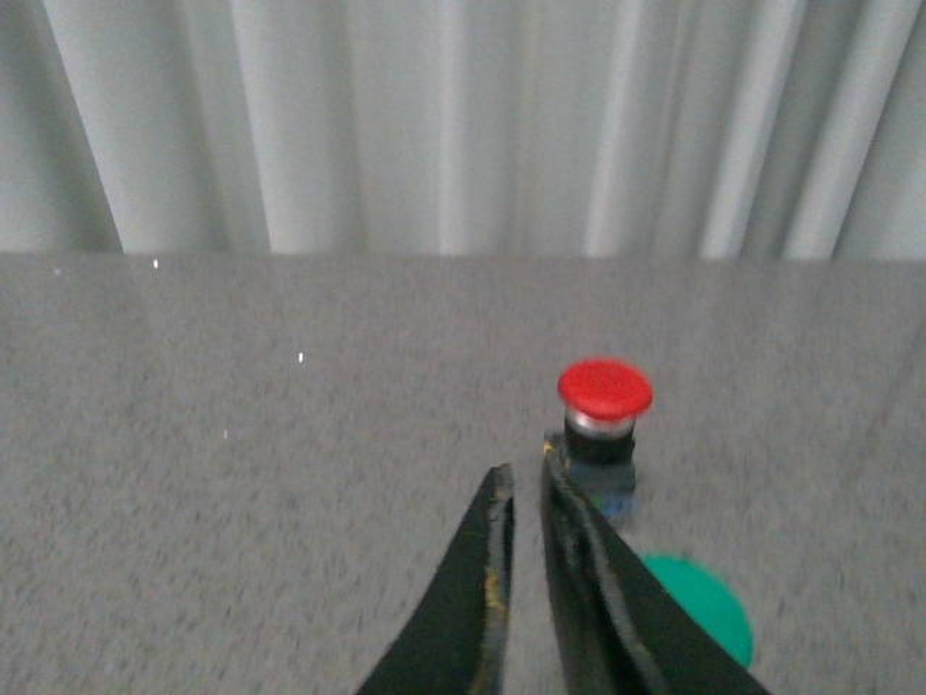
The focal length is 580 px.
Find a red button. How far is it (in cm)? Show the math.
Location: (605, 390)
Opposite edges: (559, 390), (651, 390)
Size in the image = 651 − 559 = 92 px
Real size ≈ 3.7 cm
Depth = focal length × real size ÷ size in the image = 580 × 3.7 ÷ 92 = 23.3 cm
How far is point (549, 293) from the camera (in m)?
0.503
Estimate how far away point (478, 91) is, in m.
0.483
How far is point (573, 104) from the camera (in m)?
0.498
